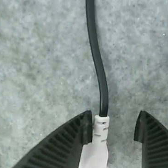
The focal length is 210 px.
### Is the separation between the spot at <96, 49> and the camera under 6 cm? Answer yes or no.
no

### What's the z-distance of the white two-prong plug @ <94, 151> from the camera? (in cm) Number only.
12.4

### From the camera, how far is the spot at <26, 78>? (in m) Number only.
0.133

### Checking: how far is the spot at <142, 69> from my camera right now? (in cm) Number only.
13.7

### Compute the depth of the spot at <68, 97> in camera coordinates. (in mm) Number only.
137

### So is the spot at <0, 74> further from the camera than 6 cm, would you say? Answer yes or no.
yes

